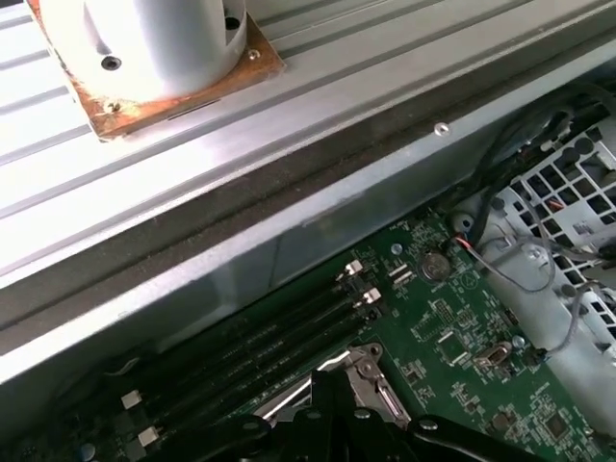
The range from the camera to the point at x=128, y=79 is 27 cm.
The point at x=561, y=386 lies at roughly 25 cm from the camera.
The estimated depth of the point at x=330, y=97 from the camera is 32 cm.
